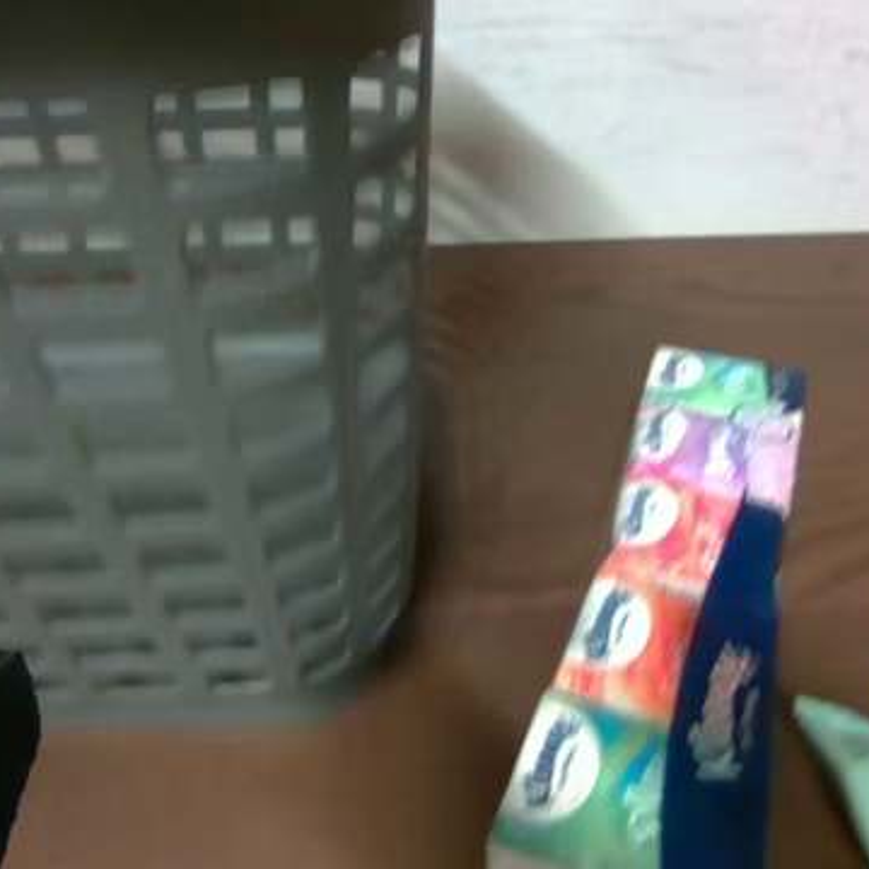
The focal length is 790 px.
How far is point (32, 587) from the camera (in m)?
0.213
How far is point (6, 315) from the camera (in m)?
0.150
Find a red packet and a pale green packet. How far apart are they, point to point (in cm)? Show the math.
Red packet: pixel (621, 667), depth ≈ 25.1 cm
Pale green packet: pixel (841, 732), depth ≈ 26.5 cm
Offset in the image plane ≈ 8.2 cm
Depth offset = 26.5 - 25.1 = 1.4 cm
Straight-line distance = √(offset in the image plane² + depth offset²) = √(8.2² + 1.4²) = 8.3 cm
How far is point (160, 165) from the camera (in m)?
0.132
